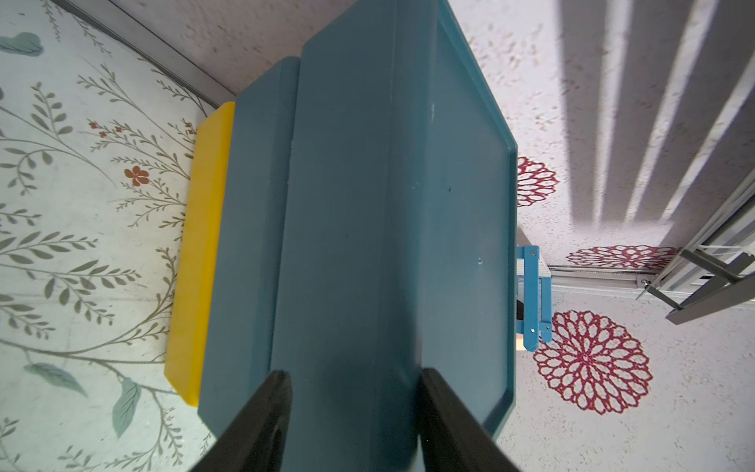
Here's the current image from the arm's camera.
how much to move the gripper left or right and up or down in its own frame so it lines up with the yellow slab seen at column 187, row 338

11.7 cm to the left / 5.3 cm down

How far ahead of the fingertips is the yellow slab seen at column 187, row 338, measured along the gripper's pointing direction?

around 6.8 cm

